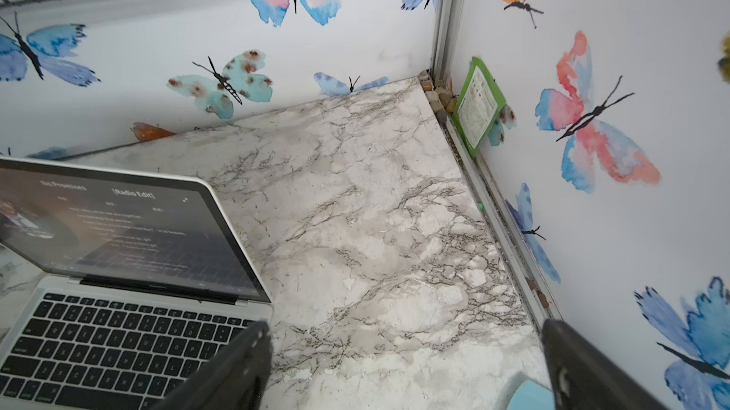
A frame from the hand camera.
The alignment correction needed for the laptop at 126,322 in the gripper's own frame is 34.1cm left and 21.5cm down.
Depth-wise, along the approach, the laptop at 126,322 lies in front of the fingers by 17.2cm.
